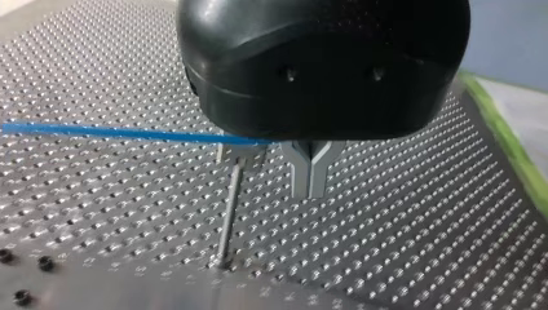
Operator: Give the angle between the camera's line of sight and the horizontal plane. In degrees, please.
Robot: 35
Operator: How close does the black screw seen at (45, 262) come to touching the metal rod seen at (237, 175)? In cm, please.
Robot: 12.1
